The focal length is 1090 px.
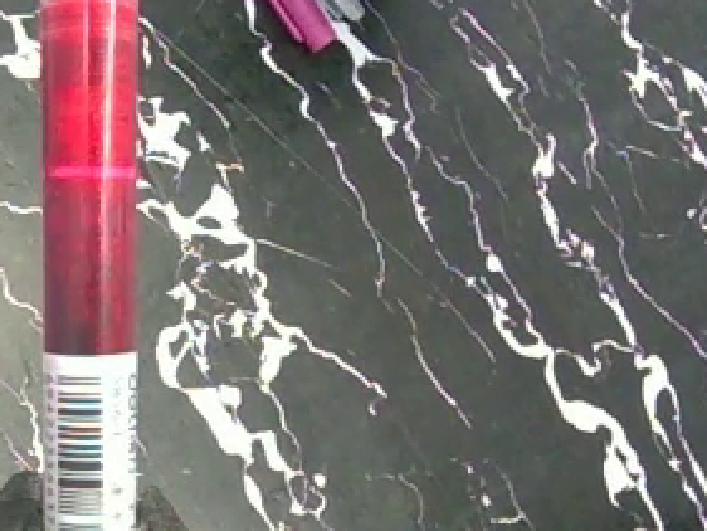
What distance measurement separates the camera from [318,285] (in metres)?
0.39

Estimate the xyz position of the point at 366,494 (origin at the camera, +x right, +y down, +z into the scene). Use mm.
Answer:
(4, 79, 381)

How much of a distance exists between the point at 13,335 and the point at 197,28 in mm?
136

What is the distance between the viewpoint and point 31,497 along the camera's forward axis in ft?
0.40

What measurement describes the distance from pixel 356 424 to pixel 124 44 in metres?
0.29

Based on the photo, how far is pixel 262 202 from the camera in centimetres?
38.8

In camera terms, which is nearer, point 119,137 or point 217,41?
point 119,137

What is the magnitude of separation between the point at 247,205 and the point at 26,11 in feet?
0.33

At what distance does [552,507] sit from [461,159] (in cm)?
13.8

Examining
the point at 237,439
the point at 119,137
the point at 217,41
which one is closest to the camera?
the point at 119,137

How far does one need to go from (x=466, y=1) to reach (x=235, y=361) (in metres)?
0.20

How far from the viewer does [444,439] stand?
16.09 inches

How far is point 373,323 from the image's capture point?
40.4cm

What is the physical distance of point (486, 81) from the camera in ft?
1.55

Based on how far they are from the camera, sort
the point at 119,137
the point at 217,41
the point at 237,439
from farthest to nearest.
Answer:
the point at 217,41 → the point at 237,439 → the point at 119,137

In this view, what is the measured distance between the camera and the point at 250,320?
14.63 inches

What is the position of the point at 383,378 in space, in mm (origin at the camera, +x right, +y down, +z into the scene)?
(10, 41, 399)

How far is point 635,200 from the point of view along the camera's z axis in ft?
1.67

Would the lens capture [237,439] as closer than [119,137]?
No

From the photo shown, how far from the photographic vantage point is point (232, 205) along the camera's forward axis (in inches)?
14.98

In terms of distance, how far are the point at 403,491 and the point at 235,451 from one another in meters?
0.07

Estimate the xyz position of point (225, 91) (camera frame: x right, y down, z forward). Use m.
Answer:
(-0.046, -0.061, 0.392)
